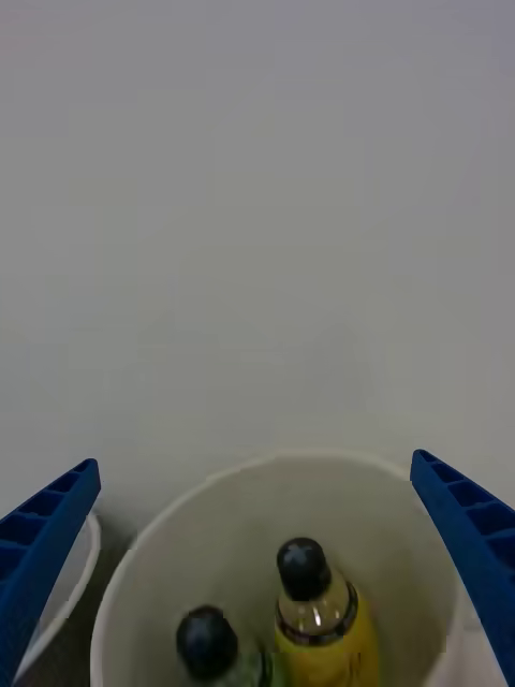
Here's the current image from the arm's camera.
Is the distance from the camera to the spot at pixel x=231, y=559 greater than the distance to the spot at pixel x=403, y=546?
A) No B) Yes
Answer:
B
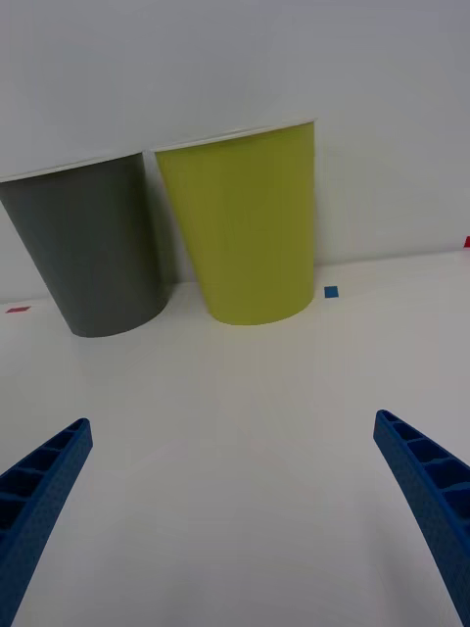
Is the distance from the camera to the spot at pixel x=229, y=94 greater than the distance to the spot at pixel x=430, y=600?
A) Yes B) No
Answer:
A
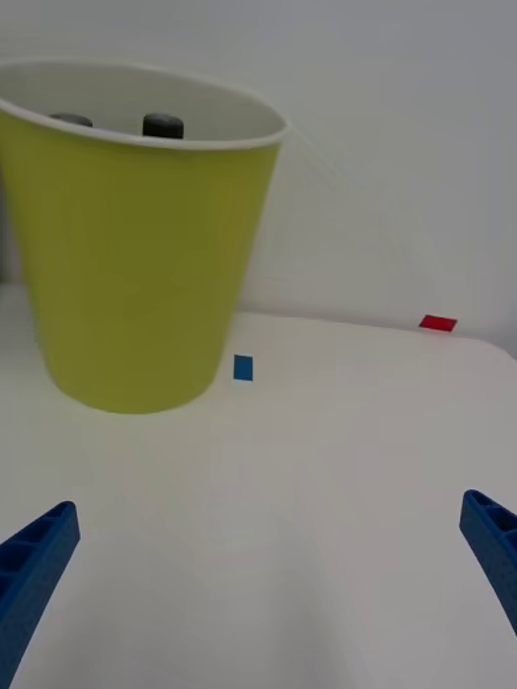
Is the distance from the camera to the spot at pixel x=480, y=384 greater than the distance to the spot at pixel x=430, y=36?
A) Yes B) No
Answer:
A
